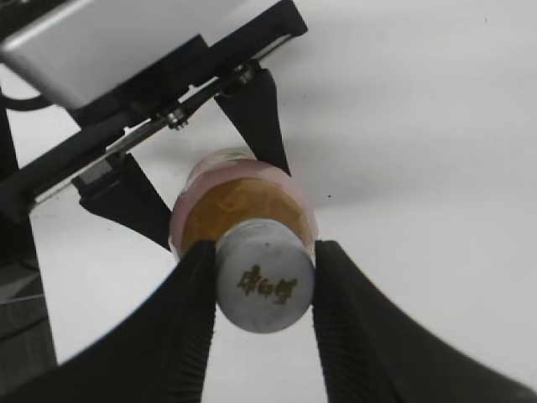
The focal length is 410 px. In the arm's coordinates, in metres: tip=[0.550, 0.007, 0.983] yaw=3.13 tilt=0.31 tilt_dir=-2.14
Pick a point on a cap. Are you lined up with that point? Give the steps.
Cap: pixel (264, 285)
Spot straight below the gripper: (266, 272)
Offset right in the picture ~ -0.002 m
Offset up in the picture ~ 0.000 m
Picture right, in the arm's axes = (cos(yaw), sin(yaw)) = (cos(3.13), sin(3.13)) = (-1.000, 0.012)
Picture up, in the arm's axes = (-sin(yaw), cos(yaw)) = (-0.012, -1.000)
Move = offset right * picture right + offset up * picture up = -0.002 * (-1.000, 0.012) + 0.000 * (-0.012, -1.000) = (0.002, 0.000) m
New position = tip + move = (0.550, 0.007) + (0.002, 0.000) = (0.552, 0.007) m
Distance to move = sqrt(0.002**2 + 0.000**2) = 0.002 m
Lined up (within 0.02 m)? 0.002 < 0.02, so yes
